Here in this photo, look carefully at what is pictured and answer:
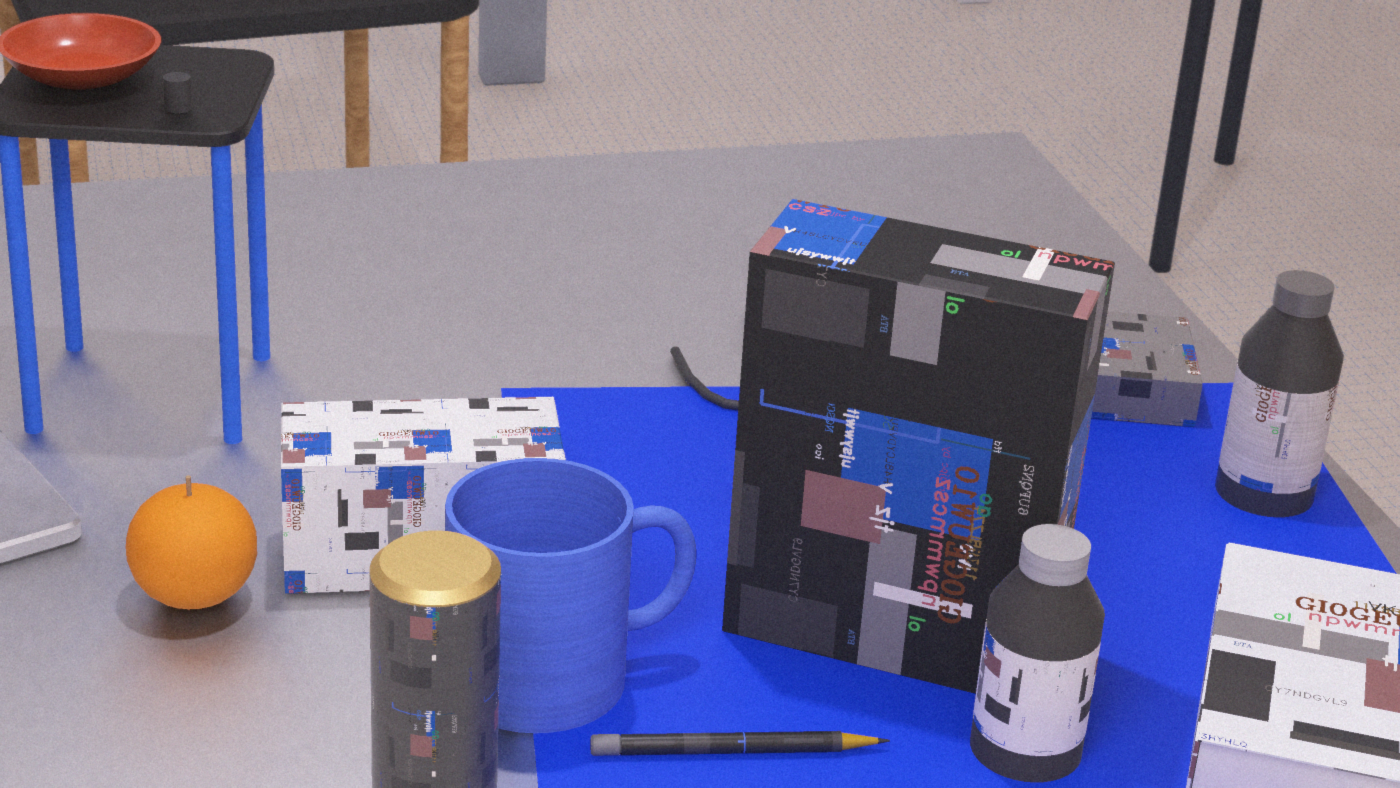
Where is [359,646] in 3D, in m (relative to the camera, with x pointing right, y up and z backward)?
(-0.162, -0.120, -1.150)

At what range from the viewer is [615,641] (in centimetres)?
109.9

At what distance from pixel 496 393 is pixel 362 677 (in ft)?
0.927

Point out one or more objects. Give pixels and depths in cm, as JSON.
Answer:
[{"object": "bowl", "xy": [79, 49], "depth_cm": 128.9}, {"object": "mug", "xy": [564, 591], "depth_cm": 106.2}]

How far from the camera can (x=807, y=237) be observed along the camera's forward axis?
109.2 centimetres

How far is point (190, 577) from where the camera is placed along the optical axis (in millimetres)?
1138

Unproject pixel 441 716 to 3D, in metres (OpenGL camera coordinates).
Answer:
(-0.105, -0.131, -0.980)

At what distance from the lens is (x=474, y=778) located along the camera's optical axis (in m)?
1.004

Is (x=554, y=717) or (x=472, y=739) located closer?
(x=472, y=739)

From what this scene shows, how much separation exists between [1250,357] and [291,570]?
0.509 metres

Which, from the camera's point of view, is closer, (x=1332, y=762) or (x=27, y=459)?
(x=1332, y=762)

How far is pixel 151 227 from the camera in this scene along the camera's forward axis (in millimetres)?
1539

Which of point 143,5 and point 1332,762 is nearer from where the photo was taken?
point 1332,762

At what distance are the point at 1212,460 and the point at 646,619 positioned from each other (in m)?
0.384

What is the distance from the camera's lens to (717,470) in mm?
1311

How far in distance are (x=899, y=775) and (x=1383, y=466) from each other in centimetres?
162.5

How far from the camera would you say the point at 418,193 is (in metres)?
1.607

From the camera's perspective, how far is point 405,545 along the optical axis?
3.225 feet
